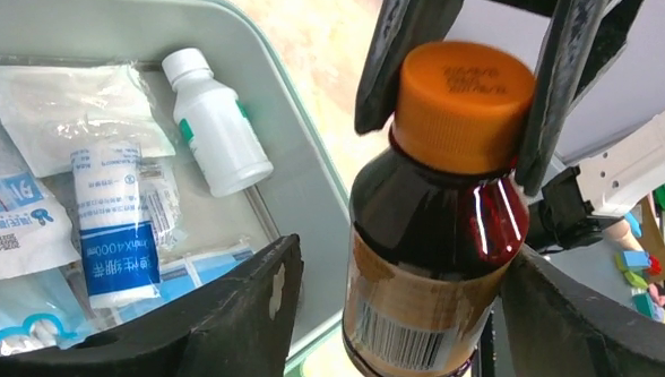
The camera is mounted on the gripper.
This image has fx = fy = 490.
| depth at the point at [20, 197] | 25.4 cm |
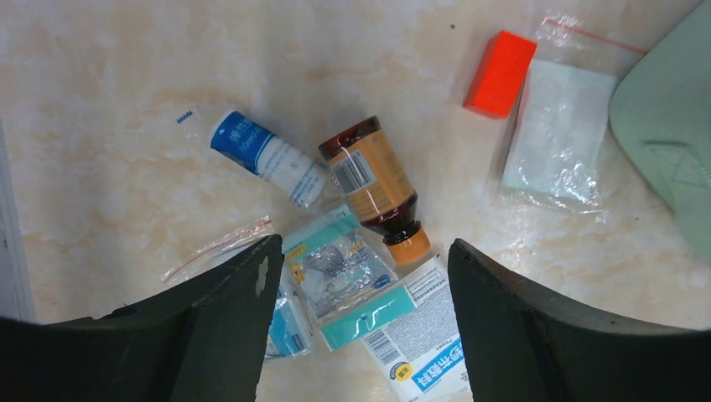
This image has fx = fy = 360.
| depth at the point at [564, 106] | 25.2 cm |
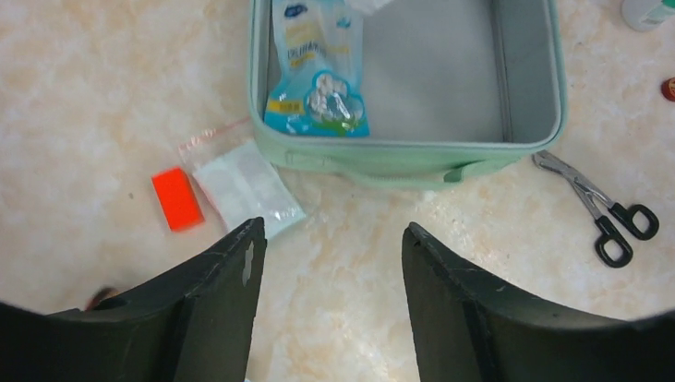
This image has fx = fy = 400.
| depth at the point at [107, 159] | 35.8 cm |
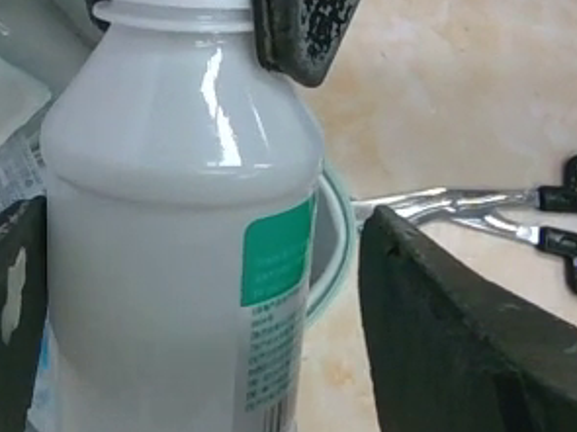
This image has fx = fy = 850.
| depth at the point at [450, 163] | 42.1 cm |
